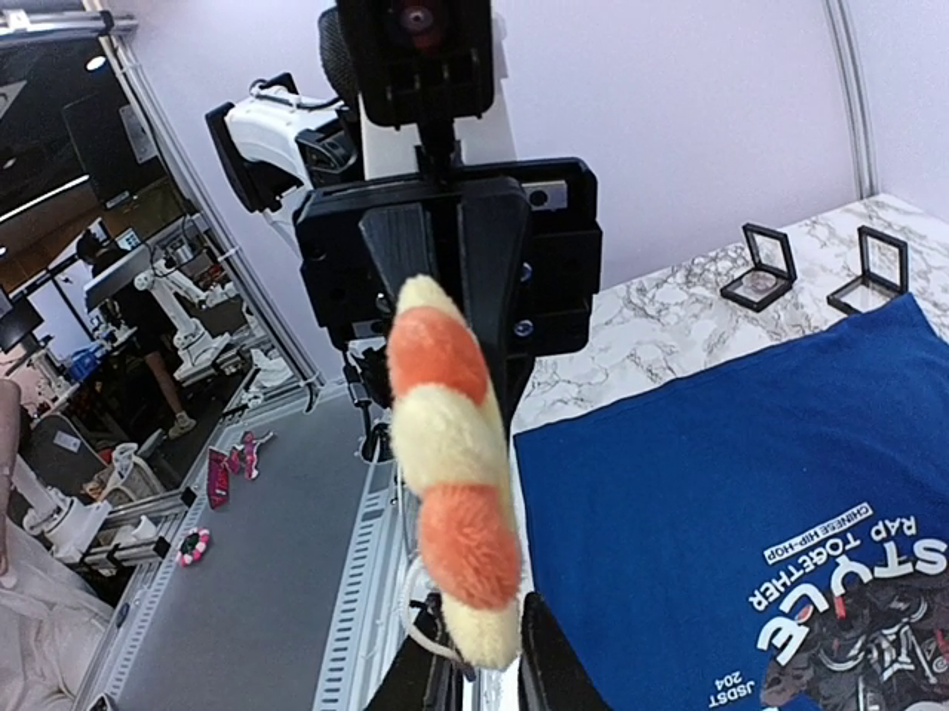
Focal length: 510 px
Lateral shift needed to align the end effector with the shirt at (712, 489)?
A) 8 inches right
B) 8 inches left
A
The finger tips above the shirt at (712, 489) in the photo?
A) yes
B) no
B
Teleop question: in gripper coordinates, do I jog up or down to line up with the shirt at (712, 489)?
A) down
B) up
A
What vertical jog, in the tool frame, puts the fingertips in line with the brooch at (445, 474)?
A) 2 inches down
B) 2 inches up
B
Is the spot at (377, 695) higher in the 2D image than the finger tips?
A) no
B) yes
A
